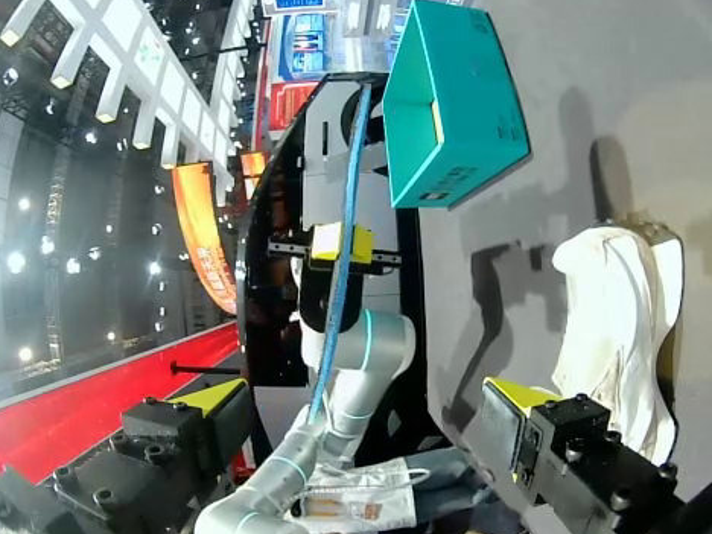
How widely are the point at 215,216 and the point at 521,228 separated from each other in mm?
6925

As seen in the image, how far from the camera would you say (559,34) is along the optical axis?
26.7cm

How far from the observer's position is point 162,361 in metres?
5.87

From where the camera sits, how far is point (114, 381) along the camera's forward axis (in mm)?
4440

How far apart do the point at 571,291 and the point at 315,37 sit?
7.86m

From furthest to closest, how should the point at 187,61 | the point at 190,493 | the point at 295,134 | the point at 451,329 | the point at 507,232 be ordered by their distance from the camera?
the point at 187,61, the point at 295,134, the point at 451,329, the point at 507,232, the point at 190,493

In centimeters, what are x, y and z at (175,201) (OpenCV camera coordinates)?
(-414.0, -150.3, 648.7)

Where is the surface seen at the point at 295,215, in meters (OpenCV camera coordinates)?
(-0.518, -0.446, 2.727)

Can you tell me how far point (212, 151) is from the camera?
6695 millimetres

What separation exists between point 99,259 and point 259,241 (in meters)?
4.39

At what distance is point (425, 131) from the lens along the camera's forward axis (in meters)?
0.77

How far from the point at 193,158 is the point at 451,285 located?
299.19 inches

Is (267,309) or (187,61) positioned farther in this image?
(187,61)

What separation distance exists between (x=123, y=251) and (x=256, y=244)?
14.950ft

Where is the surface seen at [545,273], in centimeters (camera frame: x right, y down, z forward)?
(26.0, 0.8, 39.0)

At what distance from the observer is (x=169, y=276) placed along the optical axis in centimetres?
646.8

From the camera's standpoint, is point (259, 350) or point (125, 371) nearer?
point (259, 350)

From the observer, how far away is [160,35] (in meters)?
4.97

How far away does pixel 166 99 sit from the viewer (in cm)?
572.5

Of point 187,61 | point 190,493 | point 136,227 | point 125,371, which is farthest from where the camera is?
point 187,61

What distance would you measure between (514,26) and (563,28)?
0.411 ft

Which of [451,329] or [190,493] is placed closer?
[190,493]

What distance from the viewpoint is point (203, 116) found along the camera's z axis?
655.6cm
